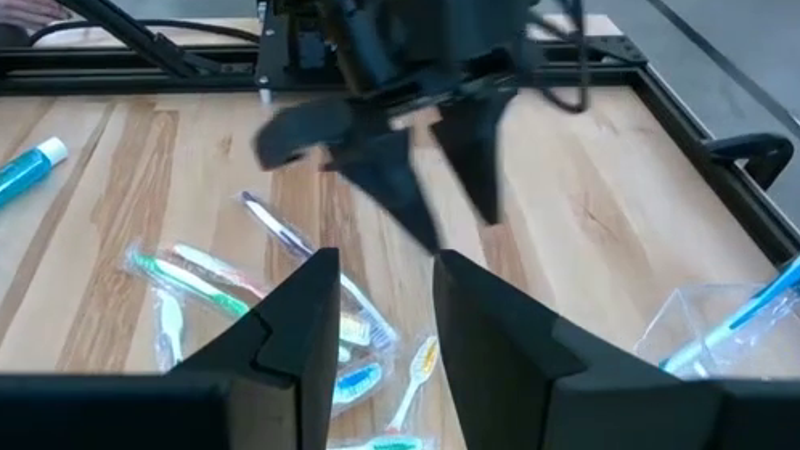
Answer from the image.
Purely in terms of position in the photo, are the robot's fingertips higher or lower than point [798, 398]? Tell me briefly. In the photo, the robot's fingertips appear higher than point [798, 398].
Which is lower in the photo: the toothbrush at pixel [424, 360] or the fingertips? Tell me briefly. In the photo, the toothbrush at pixel [424, 360] appears lower than the fingertips.
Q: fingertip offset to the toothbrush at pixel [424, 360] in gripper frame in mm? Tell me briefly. The move is 48mm to the right, 181mm down and 189mm forward.
